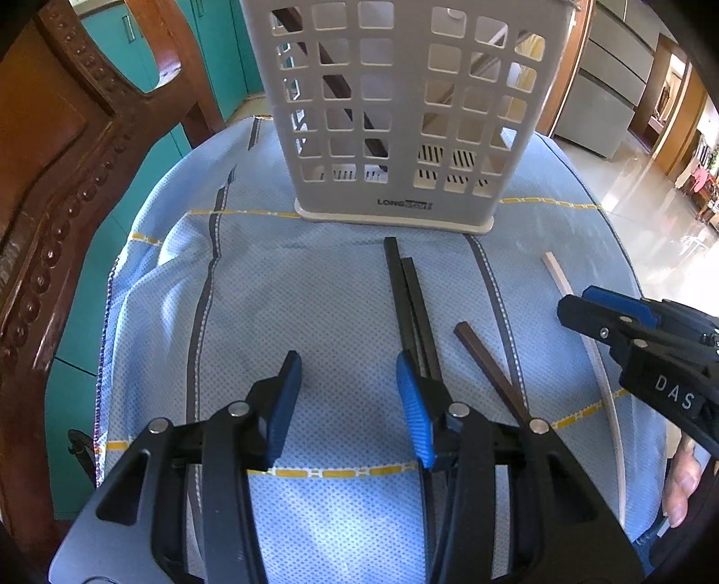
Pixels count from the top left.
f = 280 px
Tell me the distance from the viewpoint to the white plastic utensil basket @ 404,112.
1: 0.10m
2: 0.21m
1
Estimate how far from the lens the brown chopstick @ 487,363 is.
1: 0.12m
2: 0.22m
1
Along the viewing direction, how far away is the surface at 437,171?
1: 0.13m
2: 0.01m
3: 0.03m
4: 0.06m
1
